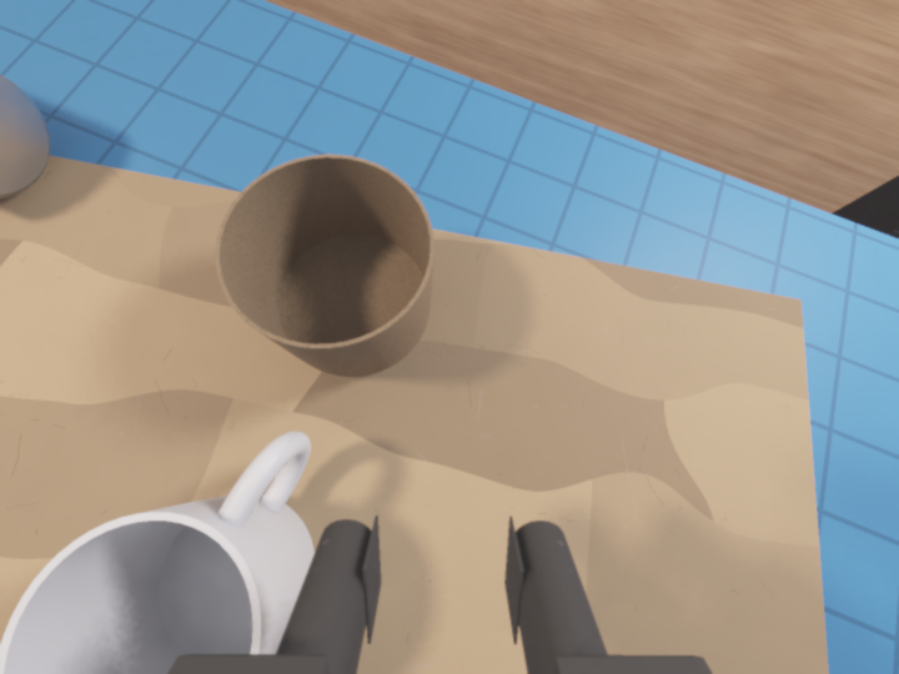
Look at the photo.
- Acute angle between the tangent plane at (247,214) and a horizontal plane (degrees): 90
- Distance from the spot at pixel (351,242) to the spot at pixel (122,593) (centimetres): 19
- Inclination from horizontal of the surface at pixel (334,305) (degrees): 0
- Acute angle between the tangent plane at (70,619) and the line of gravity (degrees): 1
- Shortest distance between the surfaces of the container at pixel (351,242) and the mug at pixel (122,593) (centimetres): 3
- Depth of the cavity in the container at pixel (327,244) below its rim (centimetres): 6
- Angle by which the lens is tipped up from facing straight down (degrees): 16
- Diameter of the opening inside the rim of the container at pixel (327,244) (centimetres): 8
